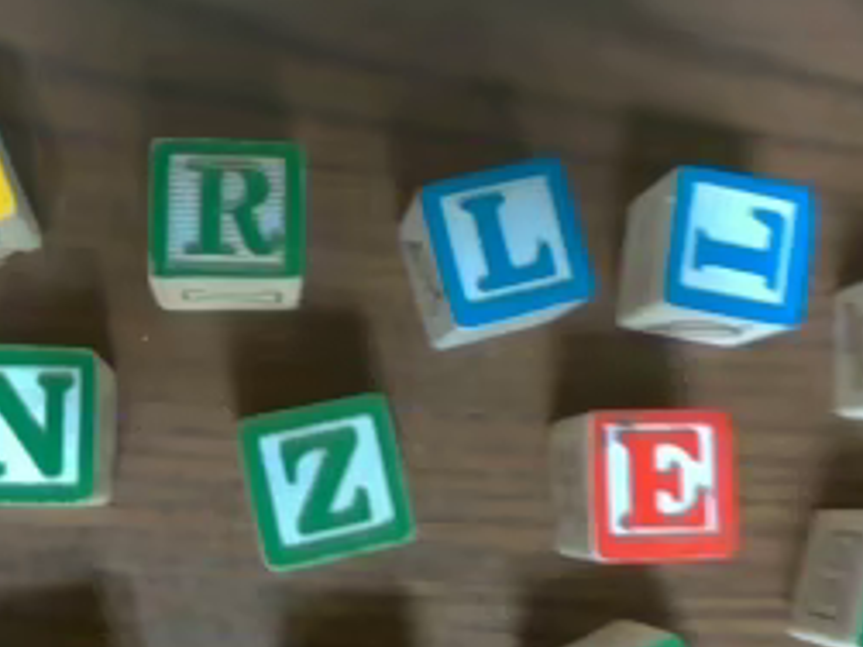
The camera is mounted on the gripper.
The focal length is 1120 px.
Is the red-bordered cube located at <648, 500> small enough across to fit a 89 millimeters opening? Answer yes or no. Yes
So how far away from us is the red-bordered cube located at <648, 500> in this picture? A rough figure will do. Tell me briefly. About 225 millimeters from the camera.
